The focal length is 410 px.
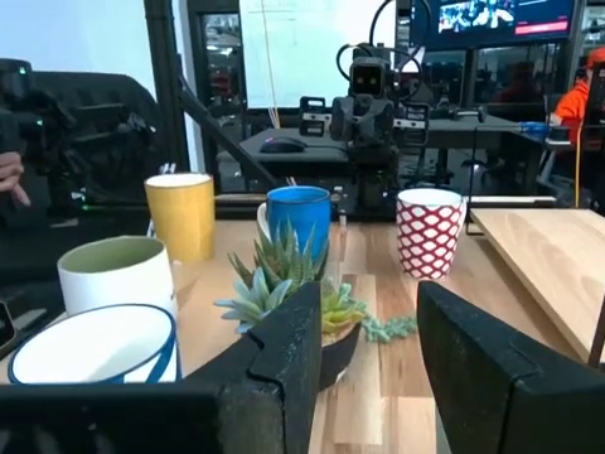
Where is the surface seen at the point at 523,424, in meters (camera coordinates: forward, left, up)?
(0.056, -0.032, -0.028)

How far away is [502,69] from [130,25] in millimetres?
2470

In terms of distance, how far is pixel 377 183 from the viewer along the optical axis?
0.741 meters

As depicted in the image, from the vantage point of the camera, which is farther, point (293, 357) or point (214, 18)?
point (214, 18)

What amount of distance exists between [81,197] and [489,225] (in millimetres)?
770

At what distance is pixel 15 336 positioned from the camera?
1.394ft

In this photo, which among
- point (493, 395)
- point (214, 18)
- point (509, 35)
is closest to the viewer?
point (493, 395)

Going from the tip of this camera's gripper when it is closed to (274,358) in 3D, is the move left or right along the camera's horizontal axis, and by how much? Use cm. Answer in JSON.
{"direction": "left", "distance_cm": 2.4}

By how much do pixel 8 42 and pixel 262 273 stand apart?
8.904ft

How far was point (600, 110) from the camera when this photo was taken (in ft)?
6.179

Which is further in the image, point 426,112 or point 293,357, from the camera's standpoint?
point 426,112

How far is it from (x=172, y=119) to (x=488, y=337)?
0.743 m

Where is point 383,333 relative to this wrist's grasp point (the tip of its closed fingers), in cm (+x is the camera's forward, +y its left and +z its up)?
(29.4, -6.2, -8.7)

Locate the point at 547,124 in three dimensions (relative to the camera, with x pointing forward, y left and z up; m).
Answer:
(2.348, -1.483, 0.622)

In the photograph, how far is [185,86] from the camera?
74.3 centimetres

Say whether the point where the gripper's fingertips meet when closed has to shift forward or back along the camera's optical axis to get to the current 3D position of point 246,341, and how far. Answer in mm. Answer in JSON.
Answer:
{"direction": "back", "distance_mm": 37}

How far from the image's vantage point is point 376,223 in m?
0.741

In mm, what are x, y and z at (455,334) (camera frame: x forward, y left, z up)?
(77, -30, -21)

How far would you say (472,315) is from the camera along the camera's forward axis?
3.14 inches

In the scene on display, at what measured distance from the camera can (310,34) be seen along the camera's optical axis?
2979mm

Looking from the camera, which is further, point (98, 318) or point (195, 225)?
point (195, 225)

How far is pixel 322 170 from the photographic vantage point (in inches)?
41.84

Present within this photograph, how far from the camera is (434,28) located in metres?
1.186

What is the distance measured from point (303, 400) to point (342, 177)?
3.313ft

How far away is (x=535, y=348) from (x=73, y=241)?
1475mm

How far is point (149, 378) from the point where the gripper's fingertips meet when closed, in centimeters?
16.8

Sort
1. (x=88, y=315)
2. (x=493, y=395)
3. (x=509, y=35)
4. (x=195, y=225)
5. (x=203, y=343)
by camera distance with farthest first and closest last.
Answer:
(x=509, y=35), (x=195, y=225), (x=203, y=343), (x=88, y=315), (x=493, y=395)
